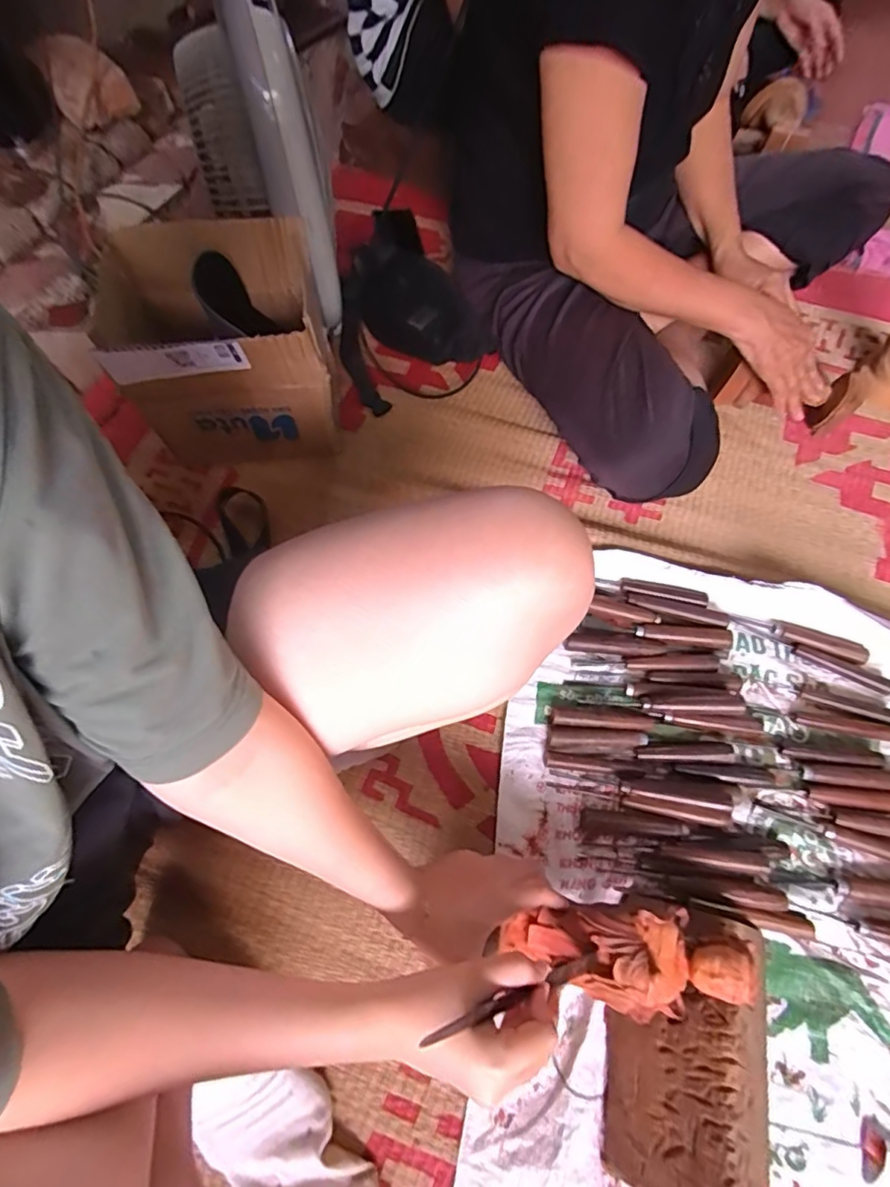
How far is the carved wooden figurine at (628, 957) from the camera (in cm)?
45.0
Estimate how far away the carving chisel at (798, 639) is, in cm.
66.0
